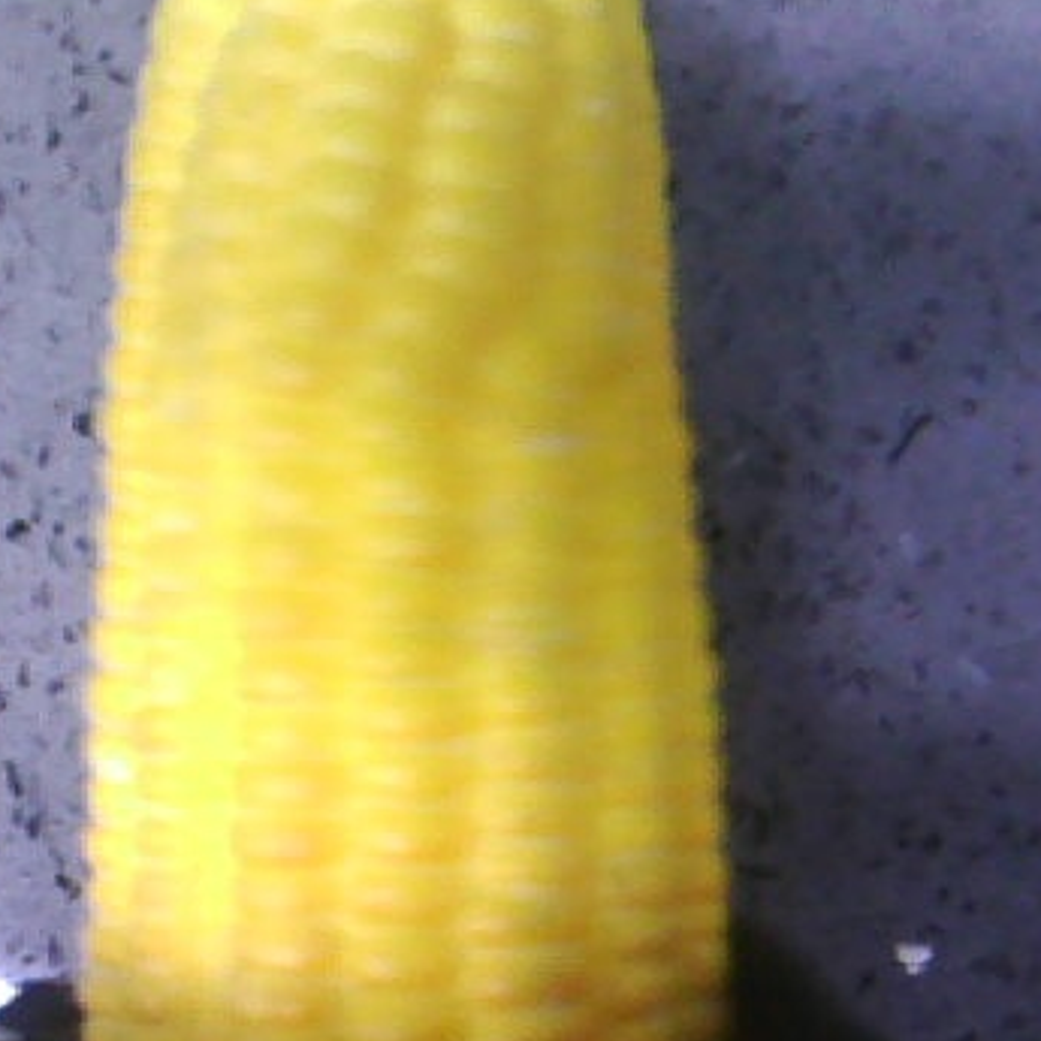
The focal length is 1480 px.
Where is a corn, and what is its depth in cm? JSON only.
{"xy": [408, 885], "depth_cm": 8.8}
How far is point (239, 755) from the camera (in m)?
0.09
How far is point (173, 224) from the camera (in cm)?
10.2
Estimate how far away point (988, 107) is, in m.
0.14
